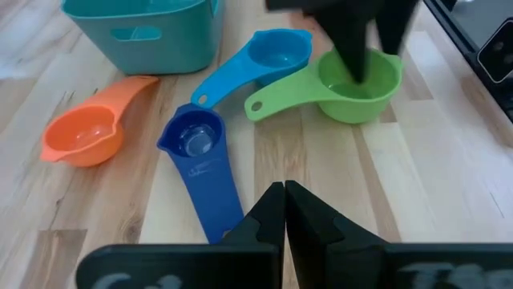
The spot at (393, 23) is 6 centimetres above the work surface.
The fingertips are 9 centimetres off the work surface.
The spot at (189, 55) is 3 centimetres above the work surface.
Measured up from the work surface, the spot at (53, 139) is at 3 centimetres.
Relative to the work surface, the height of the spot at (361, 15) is 9 centimetres.
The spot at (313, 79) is 4 centimetres above the work surface.
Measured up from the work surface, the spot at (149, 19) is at 8 centimetres.
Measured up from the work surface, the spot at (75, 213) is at 0 centimetres.
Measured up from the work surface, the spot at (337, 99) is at 4 centimetres.
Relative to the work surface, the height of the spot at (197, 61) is 2 centimetres.
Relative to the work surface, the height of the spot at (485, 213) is 0 centimetres.
